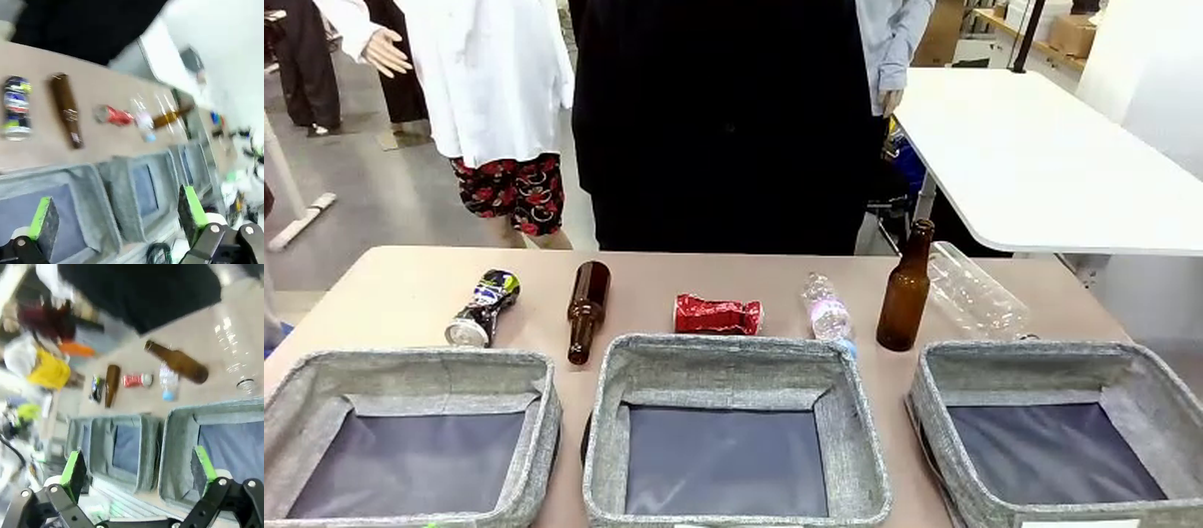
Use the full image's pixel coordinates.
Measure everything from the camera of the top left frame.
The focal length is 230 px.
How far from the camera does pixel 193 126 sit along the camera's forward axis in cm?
187.3

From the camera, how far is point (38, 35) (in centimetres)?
63.6

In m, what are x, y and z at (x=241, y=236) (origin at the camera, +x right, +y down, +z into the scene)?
(0.051, 0.047, 0.087)

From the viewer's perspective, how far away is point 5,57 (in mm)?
472

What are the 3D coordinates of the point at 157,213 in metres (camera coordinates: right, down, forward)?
(0.088, 0.270, 0.716)

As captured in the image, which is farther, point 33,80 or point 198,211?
point 33,80

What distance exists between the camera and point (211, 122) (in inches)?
81.44

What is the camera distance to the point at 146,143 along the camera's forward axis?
0.833 meters

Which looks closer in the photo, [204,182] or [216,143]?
[204,182]

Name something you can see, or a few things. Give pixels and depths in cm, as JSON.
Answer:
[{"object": "dark can", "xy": [16, 107], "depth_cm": 40.6}]

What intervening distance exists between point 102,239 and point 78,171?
170mm

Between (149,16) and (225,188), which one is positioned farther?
(225,188)

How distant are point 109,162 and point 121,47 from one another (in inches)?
17.56

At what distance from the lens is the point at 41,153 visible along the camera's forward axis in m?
0.470

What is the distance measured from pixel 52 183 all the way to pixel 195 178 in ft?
2.565

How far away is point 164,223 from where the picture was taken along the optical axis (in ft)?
2.076

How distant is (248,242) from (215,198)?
198.0 centimetres

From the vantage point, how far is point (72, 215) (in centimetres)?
46.5
